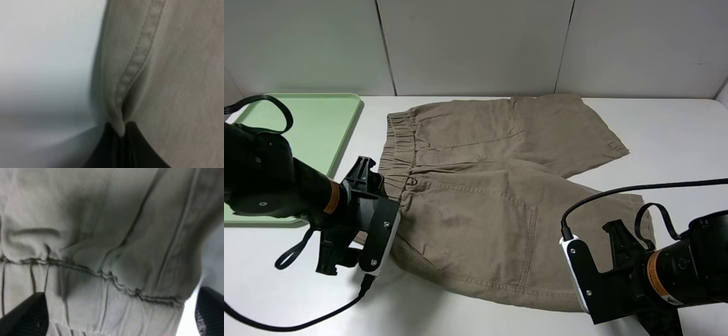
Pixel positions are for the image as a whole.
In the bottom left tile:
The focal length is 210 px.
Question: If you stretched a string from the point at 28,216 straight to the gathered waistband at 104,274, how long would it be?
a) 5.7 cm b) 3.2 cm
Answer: a

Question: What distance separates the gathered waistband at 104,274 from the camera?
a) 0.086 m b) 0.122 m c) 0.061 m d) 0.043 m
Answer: b

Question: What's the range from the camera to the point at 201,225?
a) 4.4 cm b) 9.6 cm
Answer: b

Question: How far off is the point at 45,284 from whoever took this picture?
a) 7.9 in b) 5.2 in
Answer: b

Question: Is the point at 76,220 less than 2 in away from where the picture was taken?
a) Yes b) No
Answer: b

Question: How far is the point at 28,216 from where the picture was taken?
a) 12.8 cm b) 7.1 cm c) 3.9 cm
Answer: a

